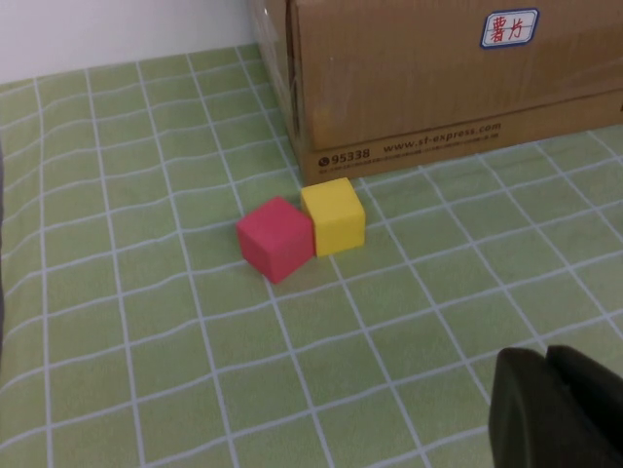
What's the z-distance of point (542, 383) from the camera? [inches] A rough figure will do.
4 inches
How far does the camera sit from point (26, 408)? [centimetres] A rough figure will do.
35 centimetres
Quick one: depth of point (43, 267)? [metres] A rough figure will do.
0.42 metres
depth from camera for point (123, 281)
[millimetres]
410 millimetres
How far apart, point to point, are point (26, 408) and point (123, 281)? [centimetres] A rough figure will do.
10 centimetres
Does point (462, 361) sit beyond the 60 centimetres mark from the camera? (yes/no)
no
